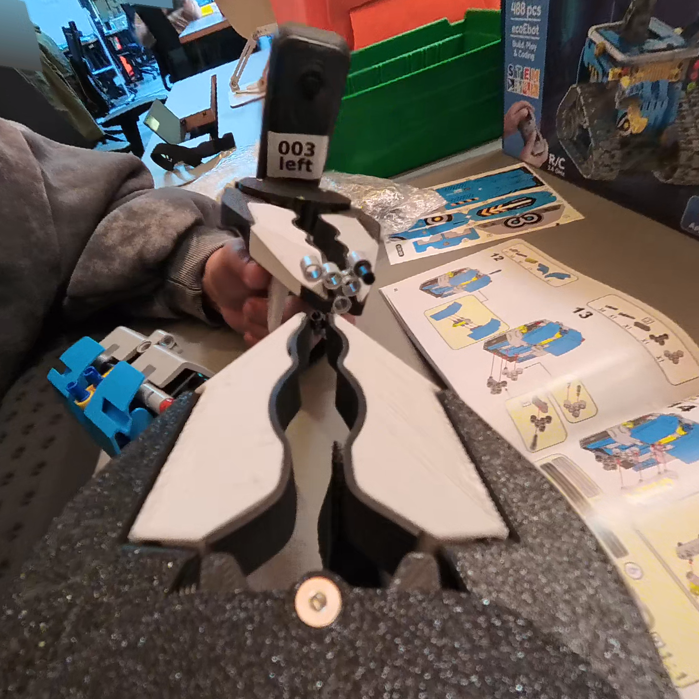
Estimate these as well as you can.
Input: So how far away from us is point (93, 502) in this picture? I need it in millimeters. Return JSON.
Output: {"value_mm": 65}
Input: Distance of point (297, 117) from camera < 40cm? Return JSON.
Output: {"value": true}
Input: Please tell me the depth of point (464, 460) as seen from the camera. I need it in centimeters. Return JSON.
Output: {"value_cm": 7.8}
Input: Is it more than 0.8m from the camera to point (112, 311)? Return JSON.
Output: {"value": false}
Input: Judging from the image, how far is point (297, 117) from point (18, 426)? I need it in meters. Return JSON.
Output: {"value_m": 0.304}
